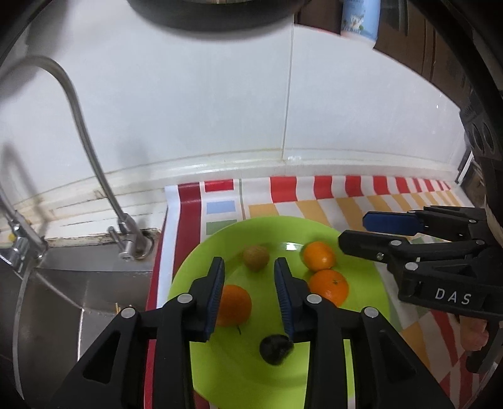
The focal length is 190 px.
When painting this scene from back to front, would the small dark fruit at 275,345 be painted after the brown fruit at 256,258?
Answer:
yes
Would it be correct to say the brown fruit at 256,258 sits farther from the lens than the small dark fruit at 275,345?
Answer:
yes
